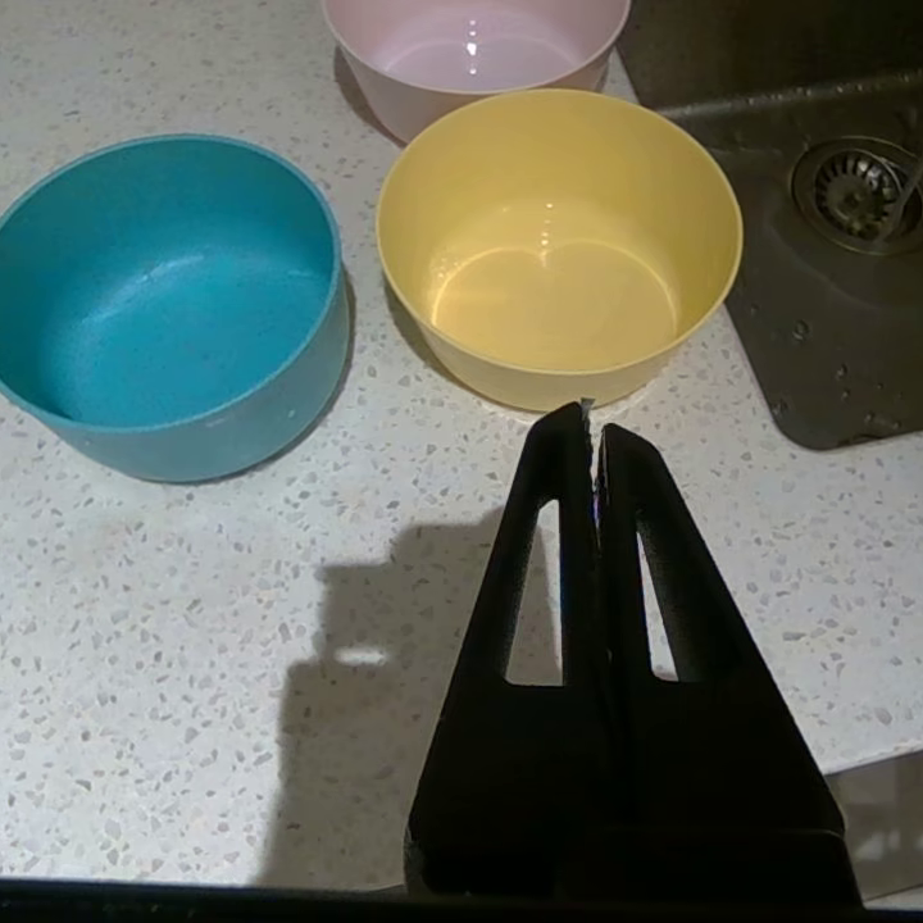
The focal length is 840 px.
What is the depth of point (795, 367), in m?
0.32
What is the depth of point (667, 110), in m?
0.38
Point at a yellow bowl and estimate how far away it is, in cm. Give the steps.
Position in the image: (557, 209)
Endpoints: (432, 125), (673, 350)
Apparent size = √((673 − 432)² + (350 − 125)²) = 330 px
Real size ≈ 12.0 cm
Distance = focal length × real size ÷ apparent size = 840 × 12.0 ÷ 330 = 30.5 cm
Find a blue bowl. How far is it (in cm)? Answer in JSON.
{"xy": [158, 305], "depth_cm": 31.3}
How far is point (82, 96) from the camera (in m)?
0.36
